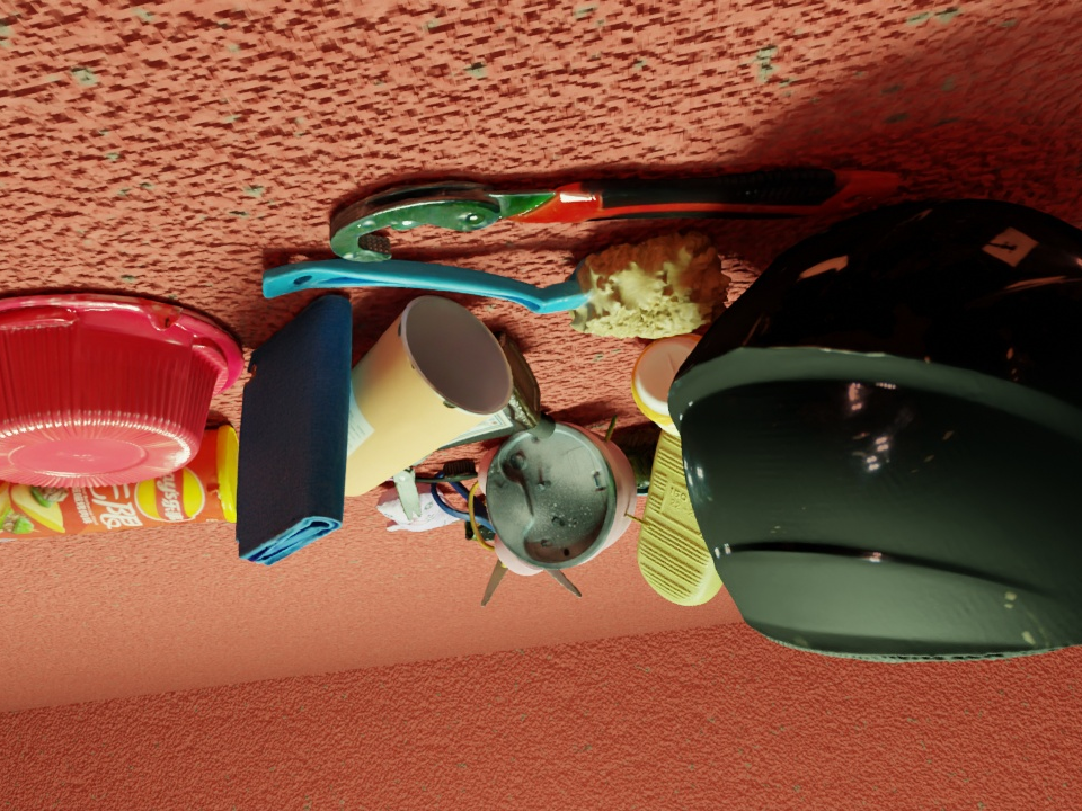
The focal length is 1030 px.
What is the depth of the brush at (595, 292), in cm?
54.3
